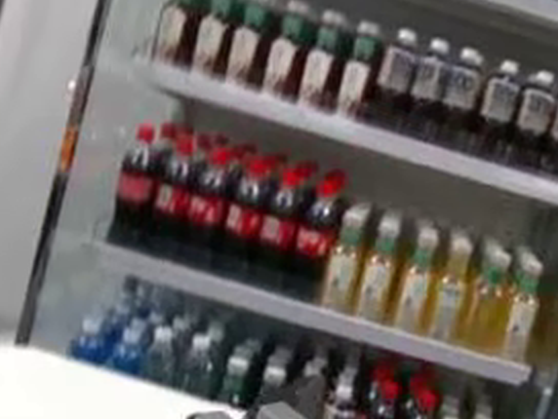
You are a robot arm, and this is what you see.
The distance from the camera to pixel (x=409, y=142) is 1.27 m.
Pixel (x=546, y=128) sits 1.27 m from the camera.
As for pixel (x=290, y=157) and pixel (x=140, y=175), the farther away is pixel (x=290, y=157).
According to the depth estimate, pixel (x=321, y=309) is 1.30 m from the camera.
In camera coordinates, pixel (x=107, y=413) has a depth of 0.56 m.
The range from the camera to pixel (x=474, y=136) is 1.31 m.
